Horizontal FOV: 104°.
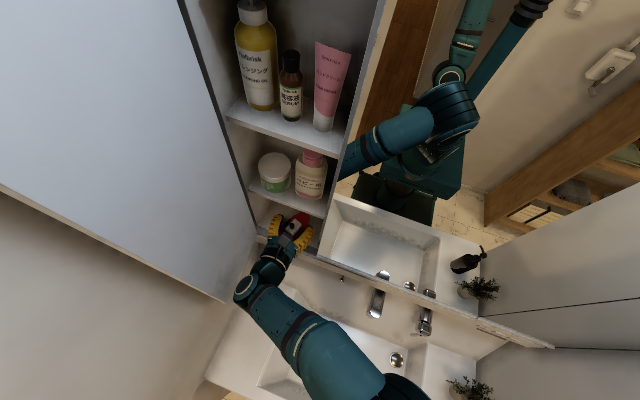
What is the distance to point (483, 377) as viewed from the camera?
2.601 feet

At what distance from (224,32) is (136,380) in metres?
0.53

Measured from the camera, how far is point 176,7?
0.704ft

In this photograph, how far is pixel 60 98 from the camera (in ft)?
0.47

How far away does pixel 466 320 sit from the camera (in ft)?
2.16

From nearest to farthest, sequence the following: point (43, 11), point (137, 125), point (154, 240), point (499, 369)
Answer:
1. point (43, 11)
2. point (137, 125)
3. point (154, 240)
4. point (499, 369)

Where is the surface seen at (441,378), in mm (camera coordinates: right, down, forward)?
(386, 567, 799)

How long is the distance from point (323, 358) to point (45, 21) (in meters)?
0.34

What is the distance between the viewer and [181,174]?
276 mm

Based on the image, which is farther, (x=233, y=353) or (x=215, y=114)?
(x=233, y=353)

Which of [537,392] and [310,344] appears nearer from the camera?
[310,344]

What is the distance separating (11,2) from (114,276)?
0.856 feet

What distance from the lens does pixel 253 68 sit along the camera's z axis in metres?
0.30

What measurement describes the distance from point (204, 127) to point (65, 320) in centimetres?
23.8

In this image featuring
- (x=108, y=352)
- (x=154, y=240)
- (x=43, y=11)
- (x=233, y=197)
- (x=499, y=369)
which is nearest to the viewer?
(x=43, y=11)

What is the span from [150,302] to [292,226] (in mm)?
333

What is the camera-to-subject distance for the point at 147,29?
0.626ft

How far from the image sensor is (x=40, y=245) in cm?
20.0

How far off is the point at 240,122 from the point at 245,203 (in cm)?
20.8

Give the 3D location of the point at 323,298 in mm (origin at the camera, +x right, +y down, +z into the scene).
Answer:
(12, 343, 875)

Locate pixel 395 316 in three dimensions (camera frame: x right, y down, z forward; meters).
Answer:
(0.245, 0.379, 0.818)

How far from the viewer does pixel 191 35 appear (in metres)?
0.26

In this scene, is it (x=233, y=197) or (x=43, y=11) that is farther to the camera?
(x=233, y=197)
